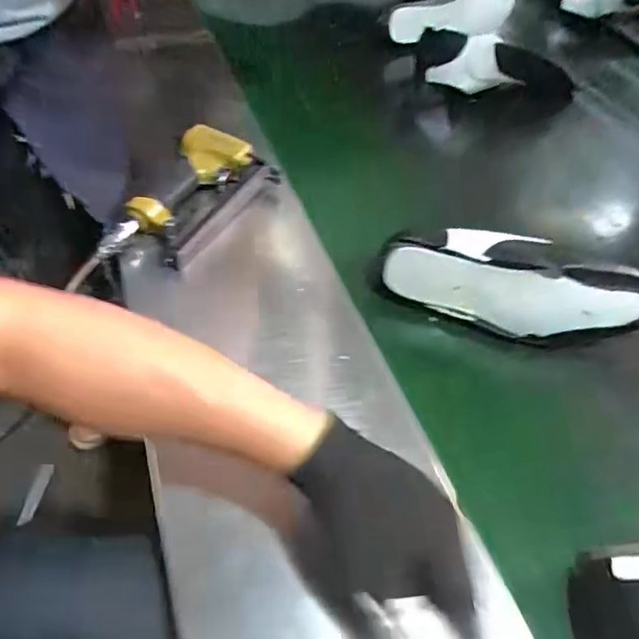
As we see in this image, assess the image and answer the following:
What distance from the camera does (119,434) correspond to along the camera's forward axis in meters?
0.36

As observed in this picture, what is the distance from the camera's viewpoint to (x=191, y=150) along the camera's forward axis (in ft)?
2.09

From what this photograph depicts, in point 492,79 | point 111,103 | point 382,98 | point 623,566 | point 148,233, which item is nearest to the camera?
point 623,566

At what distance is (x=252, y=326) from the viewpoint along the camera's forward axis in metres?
0.64

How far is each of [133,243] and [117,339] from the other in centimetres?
28.6

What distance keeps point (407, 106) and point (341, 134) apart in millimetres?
136

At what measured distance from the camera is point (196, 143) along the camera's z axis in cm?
64.1

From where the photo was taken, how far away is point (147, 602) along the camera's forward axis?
1.621 ft

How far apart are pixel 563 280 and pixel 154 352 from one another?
0.40 m

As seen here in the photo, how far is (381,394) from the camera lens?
19.12 inches

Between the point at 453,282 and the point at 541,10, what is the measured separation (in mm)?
895

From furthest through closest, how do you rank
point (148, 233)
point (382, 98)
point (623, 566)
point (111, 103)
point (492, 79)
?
point (382, 98), point (492, 79), point (148, 233), point (111, 103), point (623, 566)

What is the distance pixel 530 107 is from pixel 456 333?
0.57m

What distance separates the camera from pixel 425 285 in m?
0.58

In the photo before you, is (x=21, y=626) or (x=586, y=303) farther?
(x=586, y=303)

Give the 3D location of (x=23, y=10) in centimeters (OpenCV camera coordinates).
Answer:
(-26.1, -27.3, 44.9)

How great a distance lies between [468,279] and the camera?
0.56 m

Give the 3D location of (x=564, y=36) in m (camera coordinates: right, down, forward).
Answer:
(0.543, -0.628, 1.181)

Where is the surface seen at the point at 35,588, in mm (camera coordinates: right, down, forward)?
(-248, 233, 480)

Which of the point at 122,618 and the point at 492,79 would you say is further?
the point at 492,79

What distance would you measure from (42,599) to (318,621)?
25.9 cm

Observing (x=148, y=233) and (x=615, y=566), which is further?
(x=148, y=233)

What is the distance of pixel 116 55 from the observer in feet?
2.22
